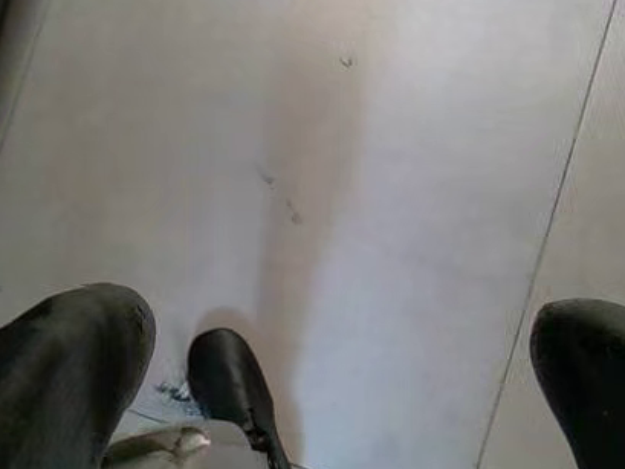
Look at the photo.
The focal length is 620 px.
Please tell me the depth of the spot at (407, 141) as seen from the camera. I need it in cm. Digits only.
63.4
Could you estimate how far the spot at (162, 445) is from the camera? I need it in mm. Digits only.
283
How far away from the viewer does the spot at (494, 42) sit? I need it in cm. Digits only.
64.1
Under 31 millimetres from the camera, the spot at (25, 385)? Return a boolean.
False
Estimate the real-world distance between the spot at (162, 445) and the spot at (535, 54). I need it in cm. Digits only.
54.5
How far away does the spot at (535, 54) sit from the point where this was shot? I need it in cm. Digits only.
64.1
